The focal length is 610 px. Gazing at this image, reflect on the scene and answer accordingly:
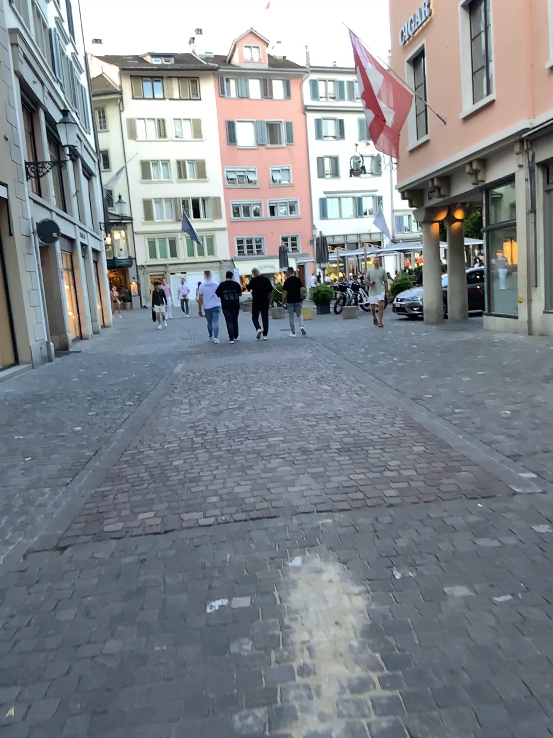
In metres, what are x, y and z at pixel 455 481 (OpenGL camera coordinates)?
(1.08, -0.72, -3.67)

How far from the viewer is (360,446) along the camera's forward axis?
4.60m

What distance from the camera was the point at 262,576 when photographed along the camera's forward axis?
264 cm

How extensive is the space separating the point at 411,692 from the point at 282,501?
70.2 inches

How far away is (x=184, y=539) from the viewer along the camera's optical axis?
3.14 meters

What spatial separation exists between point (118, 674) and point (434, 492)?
6.76 feet

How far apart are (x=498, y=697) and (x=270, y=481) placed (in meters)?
2.29

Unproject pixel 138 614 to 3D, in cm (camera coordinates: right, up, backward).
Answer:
(-55, -101, -245)

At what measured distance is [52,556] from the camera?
314cm

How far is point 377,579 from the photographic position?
2.53 metres

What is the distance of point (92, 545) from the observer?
3217 millimetres

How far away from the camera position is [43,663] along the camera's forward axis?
2189 mm

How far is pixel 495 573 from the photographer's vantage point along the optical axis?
8.20 ft

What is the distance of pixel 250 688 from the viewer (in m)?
1.91

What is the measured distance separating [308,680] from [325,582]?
64cm

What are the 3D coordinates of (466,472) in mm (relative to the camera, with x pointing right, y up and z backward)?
(1189, -695, -3816)
